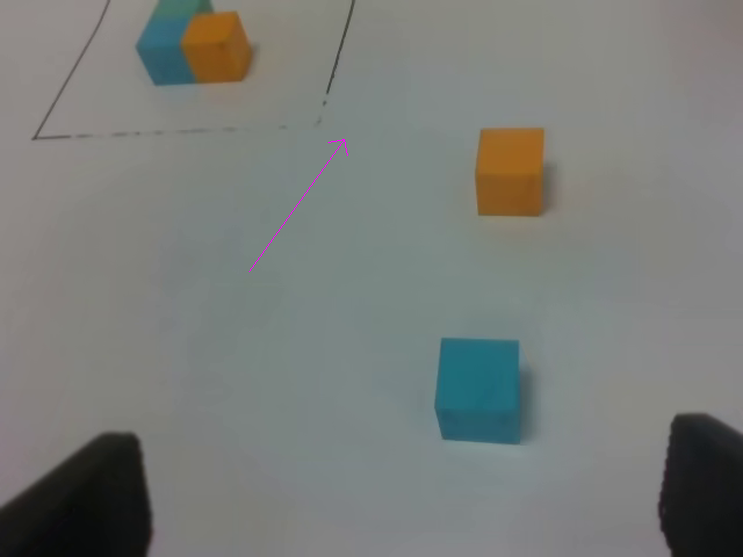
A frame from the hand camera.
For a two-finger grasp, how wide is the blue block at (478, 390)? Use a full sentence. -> To fit around the blue block at (478, 390), the fingers should spread 4.2 cm.
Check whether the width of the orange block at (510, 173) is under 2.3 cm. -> no
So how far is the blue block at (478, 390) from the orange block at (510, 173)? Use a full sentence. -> The distance of the blue block at (478, 390) from the orange block at (510, 173) is about 14.9 cm.
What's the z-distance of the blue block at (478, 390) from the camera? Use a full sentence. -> The camera is separated from the blue block at (478, 390) by 35.3 cm.
